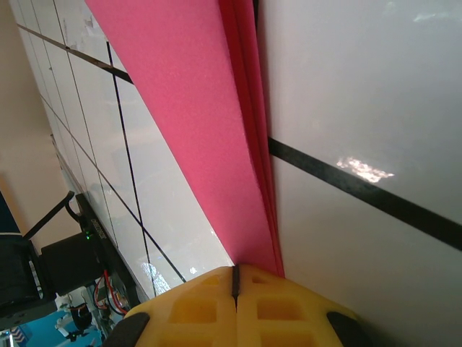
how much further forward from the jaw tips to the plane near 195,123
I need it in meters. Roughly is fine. 0.01 m
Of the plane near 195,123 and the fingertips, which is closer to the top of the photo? the plane near 195,123
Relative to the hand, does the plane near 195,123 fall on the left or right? left
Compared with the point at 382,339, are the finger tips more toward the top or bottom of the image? top
